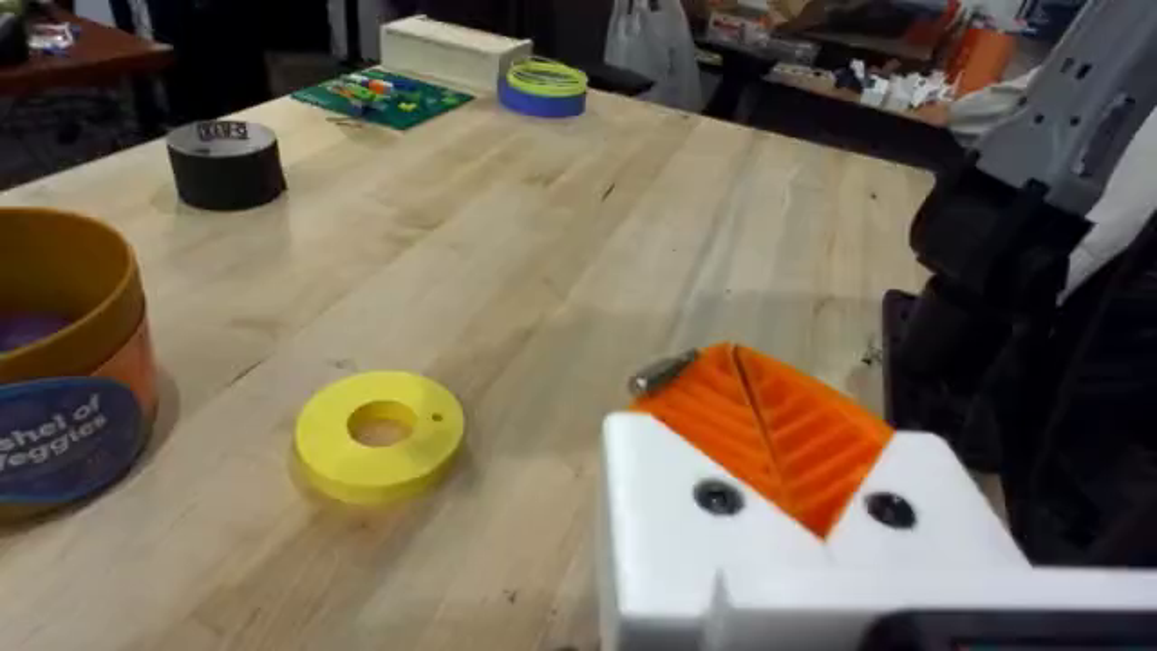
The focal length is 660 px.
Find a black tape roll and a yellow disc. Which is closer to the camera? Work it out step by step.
Black tape roll: pixel (223, 152), depth ~ 54.5 cm
Yellow disc: pixel (358, 472), depth ~ 33.4 cm
Comparison: 33.4 < 54.5
Answer: yellow disc
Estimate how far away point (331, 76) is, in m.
2.345
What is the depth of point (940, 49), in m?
1.786
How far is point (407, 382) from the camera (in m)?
0.392
